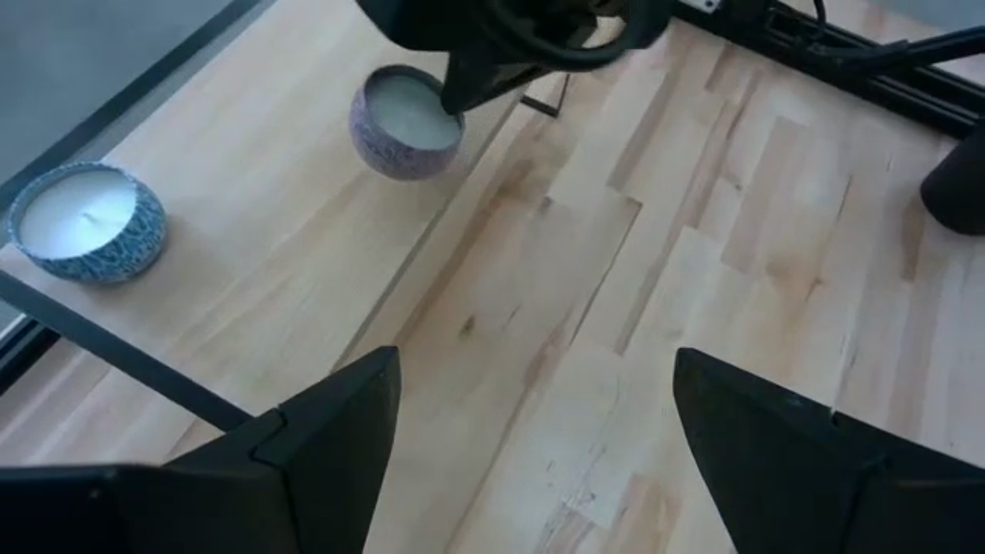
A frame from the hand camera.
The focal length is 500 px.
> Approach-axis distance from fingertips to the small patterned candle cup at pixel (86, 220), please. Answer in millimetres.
146 millimetres
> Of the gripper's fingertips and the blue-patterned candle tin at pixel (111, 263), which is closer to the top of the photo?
the blue-patterned candle tin at pixel (111, 263)
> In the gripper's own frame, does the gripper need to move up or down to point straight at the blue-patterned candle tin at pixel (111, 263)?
down
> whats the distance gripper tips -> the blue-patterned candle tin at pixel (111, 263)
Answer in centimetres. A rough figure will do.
25 centimetres
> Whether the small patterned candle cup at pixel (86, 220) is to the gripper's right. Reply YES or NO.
NO
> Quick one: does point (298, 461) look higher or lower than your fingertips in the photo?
lower
